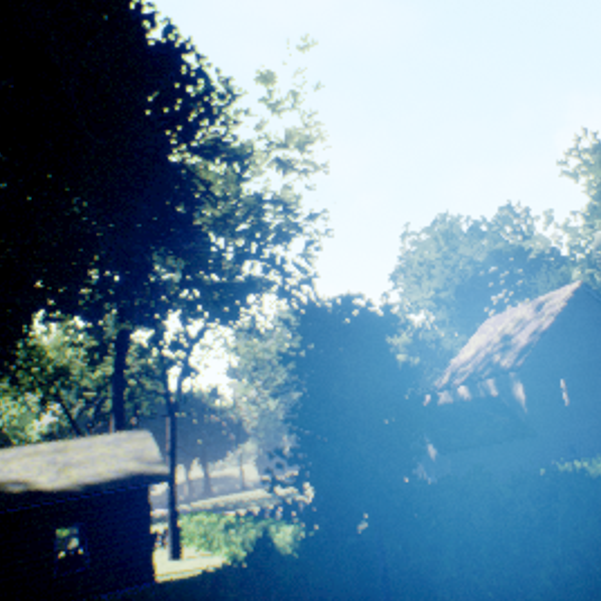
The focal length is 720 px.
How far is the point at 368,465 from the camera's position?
53.5 ft

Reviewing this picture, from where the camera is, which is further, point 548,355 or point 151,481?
point 548,355

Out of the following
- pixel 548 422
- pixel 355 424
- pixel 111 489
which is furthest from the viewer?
pixel 548 422

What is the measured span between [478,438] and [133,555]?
660 inches

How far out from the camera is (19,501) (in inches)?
1047

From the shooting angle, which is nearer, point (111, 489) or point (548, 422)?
point (111, 489)

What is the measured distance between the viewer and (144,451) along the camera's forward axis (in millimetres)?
30661

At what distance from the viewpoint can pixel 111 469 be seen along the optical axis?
28887 mm

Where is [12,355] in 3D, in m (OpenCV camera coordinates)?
(-10.42, 1.94, 30.45)

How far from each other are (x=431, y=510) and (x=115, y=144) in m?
12.5

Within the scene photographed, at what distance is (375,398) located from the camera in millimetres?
17319

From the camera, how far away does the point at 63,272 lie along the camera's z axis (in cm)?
3278

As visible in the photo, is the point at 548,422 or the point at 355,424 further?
the point at 548,422

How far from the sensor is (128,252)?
2405cm

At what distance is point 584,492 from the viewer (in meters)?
12.1

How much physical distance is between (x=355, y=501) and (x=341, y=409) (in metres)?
2.13

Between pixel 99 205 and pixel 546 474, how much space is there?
1405 centimetres

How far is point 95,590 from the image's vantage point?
27355mm

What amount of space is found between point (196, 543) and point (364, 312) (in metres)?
33.9

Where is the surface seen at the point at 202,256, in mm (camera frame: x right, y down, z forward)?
(-4377, -2193, 36354)

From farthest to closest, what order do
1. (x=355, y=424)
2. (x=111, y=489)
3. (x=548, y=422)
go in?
(x=548, y=422)
(x=111, y=489)
(x=355, y=424)

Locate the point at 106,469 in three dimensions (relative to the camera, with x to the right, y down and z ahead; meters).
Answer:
(-6.70, 6.07, 28.94)

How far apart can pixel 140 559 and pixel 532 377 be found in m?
20.9
